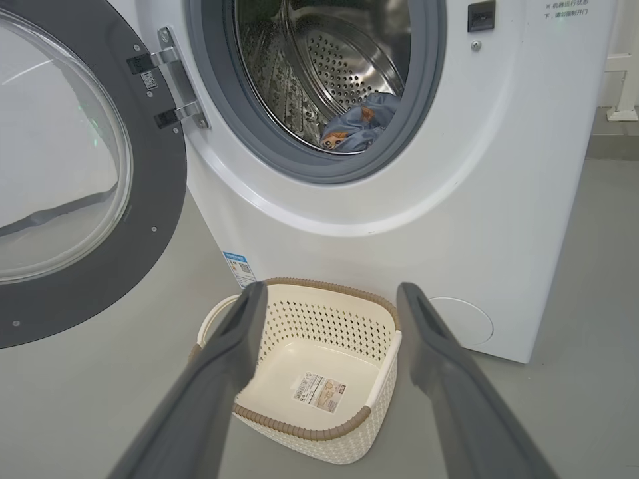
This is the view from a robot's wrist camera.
**Question:** Which of the perforated steel drum located at 349,59 and the large round glossy black door located at 155,219 is at the front, depth-wise?
**Answer:** large round glossy black door

**Question:** Could you estimate how far the spot at pixel 498,289 is from the camera in cm? A rough figure will do.
**Answer:** 40

**Question:** How far is the spot at pixel 376,219 from me, looking through this camera in cm? A rough figure will do.
**Answer:** 45

